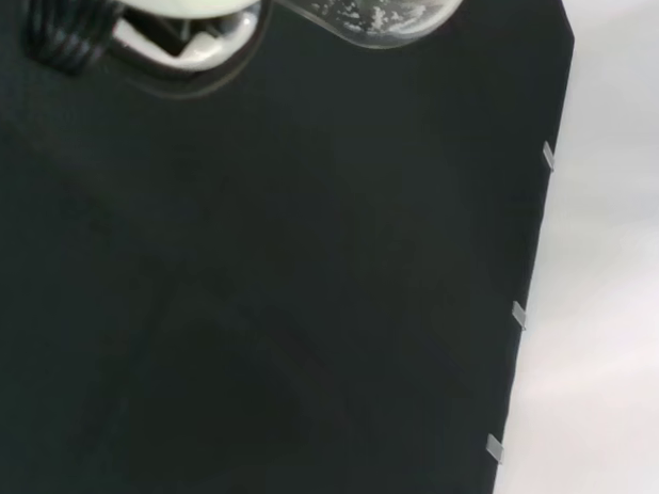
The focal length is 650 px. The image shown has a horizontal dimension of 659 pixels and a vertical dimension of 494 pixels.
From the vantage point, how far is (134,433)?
349 mm

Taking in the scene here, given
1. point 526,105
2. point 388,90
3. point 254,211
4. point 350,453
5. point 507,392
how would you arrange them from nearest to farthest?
1. point 254,211
2. point 350,453
3. point 388,90
4. point 507,392
5. point 526,105

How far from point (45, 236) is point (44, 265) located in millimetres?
14

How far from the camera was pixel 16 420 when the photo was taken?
0.299 metres

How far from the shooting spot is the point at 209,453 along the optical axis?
39.0 cm

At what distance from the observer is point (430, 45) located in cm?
63.9

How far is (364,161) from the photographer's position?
0.537 meters

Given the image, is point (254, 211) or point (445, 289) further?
point (445, 289)

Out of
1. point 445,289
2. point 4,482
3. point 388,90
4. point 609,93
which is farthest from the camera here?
point 609,93

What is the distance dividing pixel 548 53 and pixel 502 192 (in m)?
0.279

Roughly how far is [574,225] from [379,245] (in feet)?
1.324

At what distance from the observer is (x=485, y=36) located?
0.750 metres

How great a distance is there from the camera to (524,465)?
715 millimetres

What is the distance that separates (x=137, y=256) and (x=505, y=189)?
0.536m

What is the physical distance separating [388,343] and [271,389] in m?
0.150

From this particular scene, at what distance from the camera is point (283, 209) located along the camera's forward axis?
452mm

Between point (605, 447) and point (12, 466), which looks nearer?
point (12, 466)

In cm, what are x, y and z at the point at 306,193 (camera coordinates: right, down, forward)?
(-1.7, -3.9, 47.4)

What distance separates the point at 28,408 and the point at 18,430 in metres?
0.010

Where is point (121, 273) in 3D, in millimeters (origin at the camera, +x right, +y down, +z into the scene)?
(-110, 14, 346)

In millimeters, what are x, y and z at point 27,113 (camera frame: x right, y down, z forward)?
(-141, -62, 308)

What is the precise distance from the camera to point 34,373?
1.005 feet
